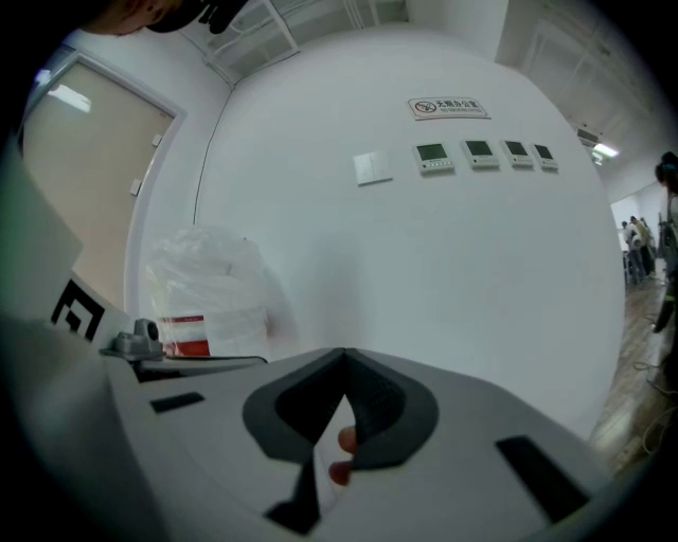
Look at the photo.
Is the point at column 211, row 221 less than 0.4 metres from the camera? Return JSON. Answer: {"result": false}
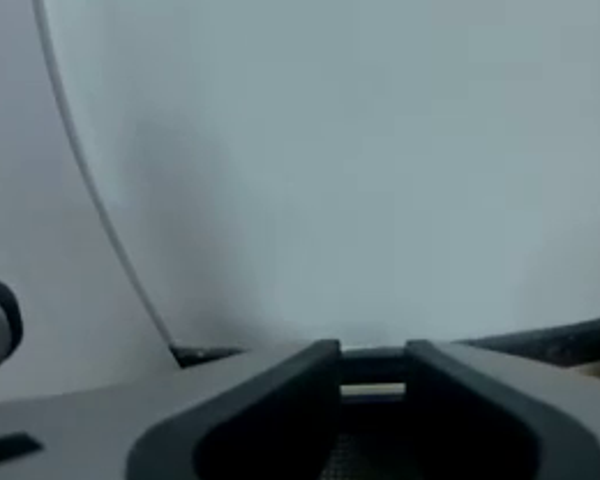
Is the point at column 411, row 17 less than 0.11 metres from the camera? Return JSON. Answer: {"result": false}
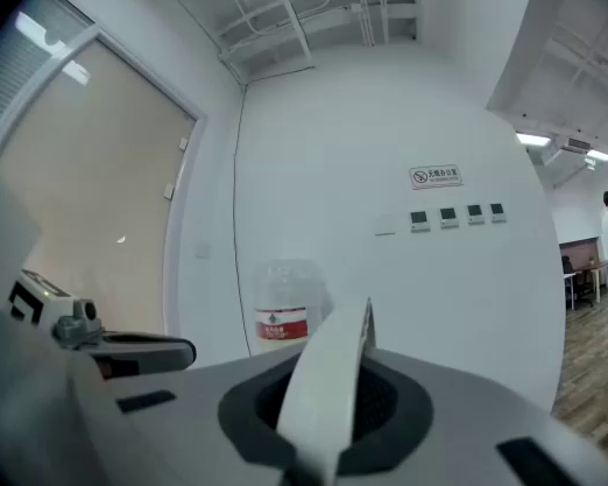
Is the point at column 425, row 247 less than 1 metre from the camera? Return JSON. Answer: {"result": true}
